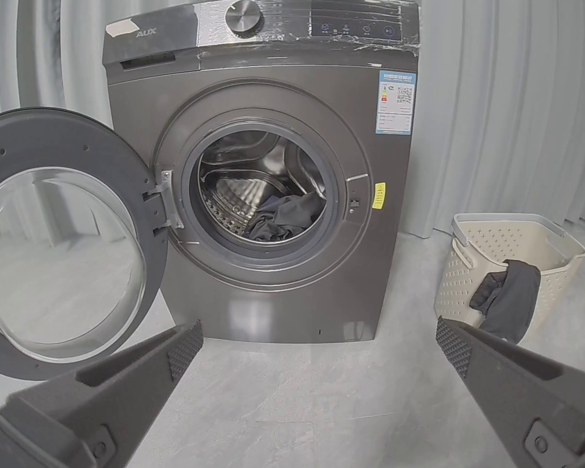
Prompt: Is it the spot at pixel <371, 322> or the spot at pixel <247, 8> that's farther from the camera? Tell me briefly.
Response: The spot at pixel <371, 322>.

Prompt: which one closer to camera, the spot at pixel <146, 239> or the spot at pixel <359, 311>? Tell me briefly.
Response: The spot at pixel <146, 239> is closer to the camera.

Prompt: Q: distance between the spot at pixel <433, 359> and the spot at pixel <371, 322>? A rough figure will do. Tell me briefly.
Response: It comes to 0.23 m.

Prompt: How far back from the lens is the spot at pixel <335, 165>? A rough figure will do. Tell me briefly.
Response: About 0.46 m from the camera.

Prompt: the depth at the spot at pixel <206, 302>? A rough figure will do. Tell me briefly.
Response: About 0.66 m from the camera.

